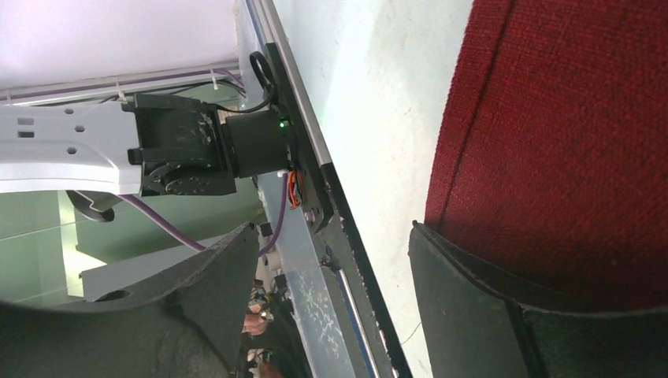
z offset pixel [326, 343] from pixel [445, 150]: 345 millimeters
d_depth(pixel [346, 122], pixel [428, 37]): 97 millimeters
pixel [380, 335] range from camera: 259 millimeters
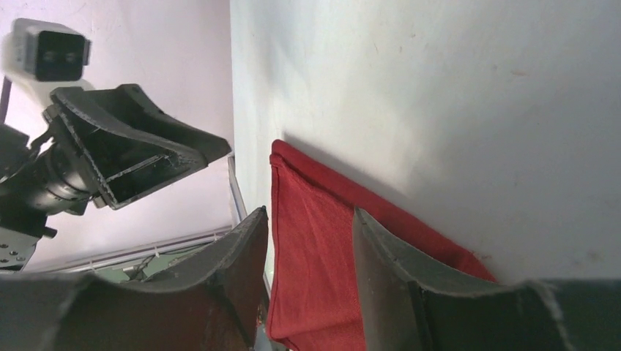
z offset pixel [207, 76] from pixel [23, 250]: 299 millimeters
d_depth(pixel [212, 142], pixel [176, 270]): 197 millimeters
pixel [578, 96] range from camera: 76 millimeters
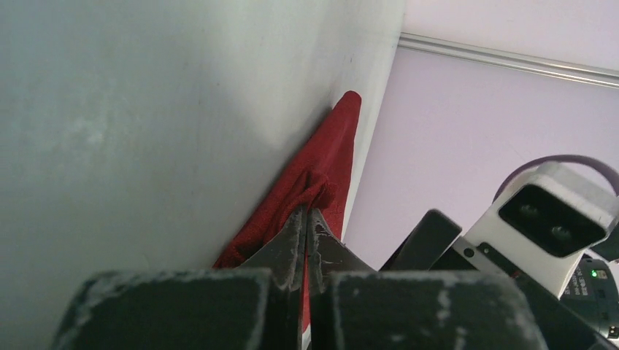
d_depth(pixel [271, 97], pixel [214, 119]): 32 millimeters
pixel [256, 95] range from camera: 100 millimeters
